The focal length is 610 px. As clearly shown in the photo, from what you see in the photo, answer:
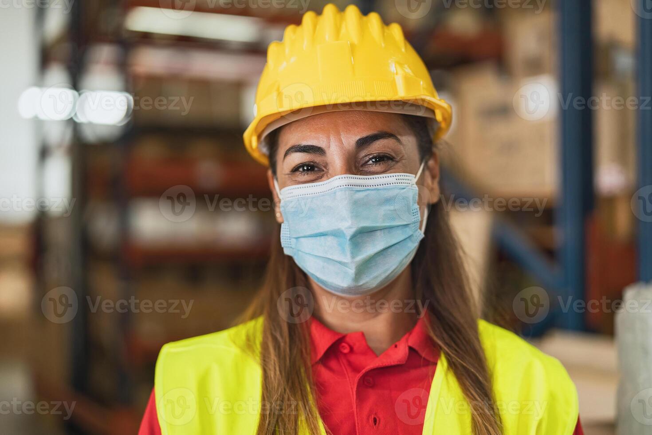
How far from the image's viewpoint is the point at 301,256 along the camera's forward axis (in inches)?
71.2

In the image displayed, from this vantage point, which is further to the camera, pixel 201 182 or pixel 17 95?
pixel 17 95

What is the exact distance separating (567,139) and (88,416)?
4.36m

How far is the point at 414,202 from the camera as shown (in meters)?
1.81

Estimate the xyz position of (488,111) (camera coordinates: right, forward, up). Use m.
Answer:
(1.33, 4.98, 0.86)

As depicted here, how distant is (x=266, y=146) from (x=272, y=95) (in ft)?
0.96

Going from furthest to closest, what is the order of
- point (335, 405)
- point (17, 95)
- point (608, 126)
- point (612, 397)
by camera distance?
point (17, 95), point (608, 126), point (612, 397), point (335, 405)

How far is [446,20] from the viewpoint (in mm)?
5531

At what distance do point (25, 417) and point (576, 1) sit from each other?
5884mm

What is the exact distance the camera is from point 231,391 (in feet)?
5.41

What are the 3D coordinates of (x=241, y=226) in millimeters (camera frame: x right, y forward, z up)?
(-806, 5848, -83)

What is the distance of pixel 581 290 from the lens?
3727 millimetres

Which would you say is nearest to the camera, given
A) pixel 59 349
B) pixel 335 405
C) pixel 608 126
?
pixel 335 405

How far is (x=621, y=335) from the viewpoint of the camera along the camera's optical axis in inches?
80.6

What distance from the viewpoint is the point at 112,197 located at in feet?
17.5

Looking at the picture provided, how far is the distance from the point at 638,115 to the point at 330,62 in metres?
1.98

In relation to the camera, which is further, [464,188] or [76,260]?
[76,260]

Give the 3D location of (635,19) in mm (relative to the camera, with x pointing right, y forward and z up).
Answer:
(1537, 3025, 980)

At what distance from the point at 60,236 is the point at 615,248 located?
5.67 meters

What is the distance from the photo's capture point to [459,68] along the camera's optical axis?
18.9 ft

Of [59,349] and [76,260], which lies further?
[59,349]

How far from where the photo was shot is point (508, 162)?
15.7 feet

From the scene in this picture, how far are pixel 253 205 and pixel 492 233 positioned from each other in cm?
253
